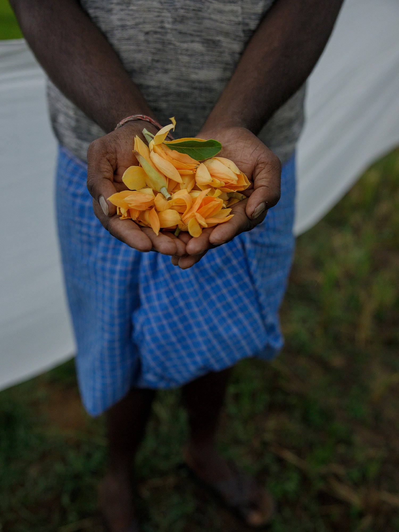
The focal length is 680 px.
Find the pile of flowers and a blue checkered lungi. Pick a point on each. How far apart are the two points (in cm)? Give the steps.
Pile of flowers: pixel (179, 185), depth ≈ 87.9 cm
Blue checkered lungi: pixel (167, 298), depth ≈ 94.7 cm
Difference across the image ≈ 15.0 cm
Depth difference = 94.7 - 87.9 = 6.8 cm
Total distance = √(difference across the image² + depth difference²) = √(15.0² + 6.8²) = 16.5 cm
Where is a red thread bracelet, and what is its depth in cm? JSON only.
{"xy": [140, 118], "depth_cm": 85.4}
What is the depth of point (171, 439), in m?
1.370
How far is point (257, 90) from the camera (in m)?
0.871
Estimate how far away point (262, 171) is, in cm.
83.5
